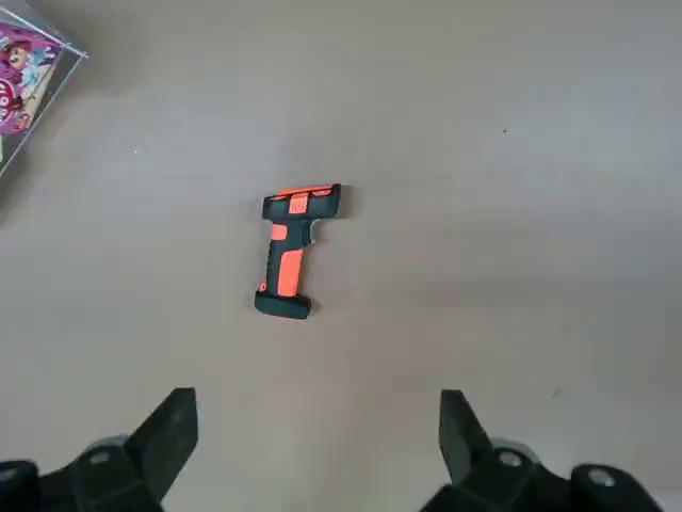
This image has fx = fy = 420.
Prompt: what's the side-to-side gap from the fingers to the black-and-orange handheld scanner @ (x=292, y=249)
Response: Left by 6.6 cm.

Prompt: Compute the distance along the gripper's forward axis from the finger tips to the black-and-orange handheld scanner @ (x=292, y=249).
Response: Approximately 40.5 cm.

